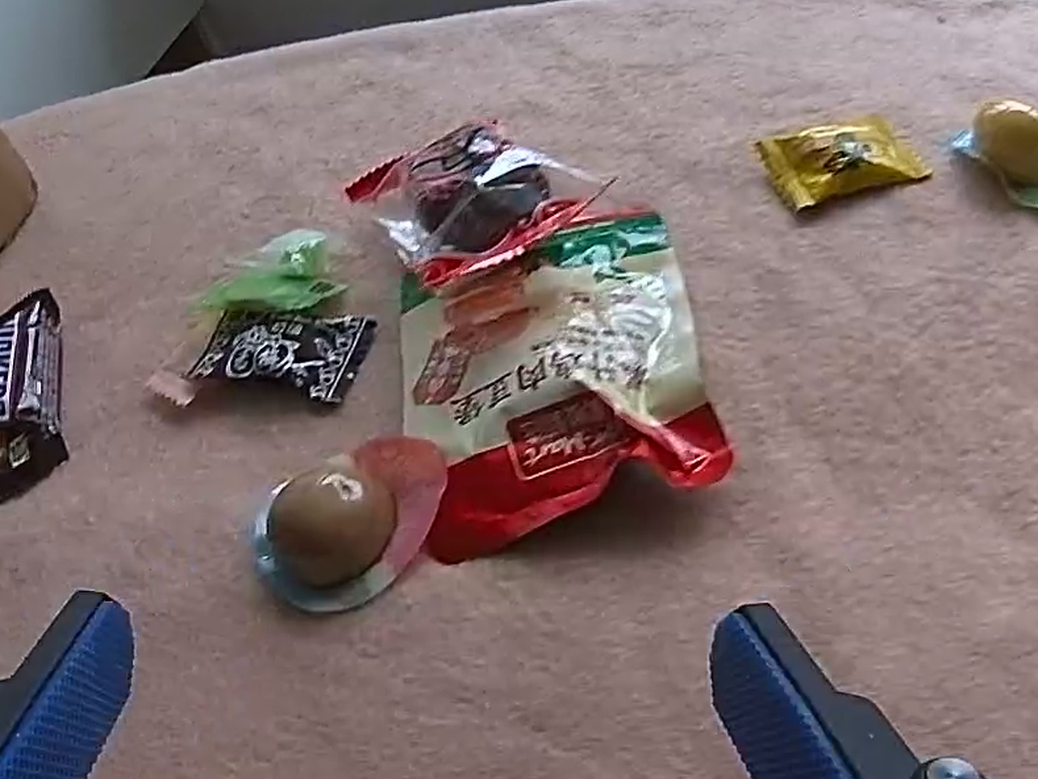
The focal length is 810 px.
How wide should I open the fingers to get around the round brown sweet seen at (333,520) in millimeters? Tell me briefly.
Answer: Roughly 28 mm.
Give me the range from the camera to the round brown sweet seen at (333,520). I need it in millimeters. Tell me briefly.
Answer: Its depth is about 174 mm.
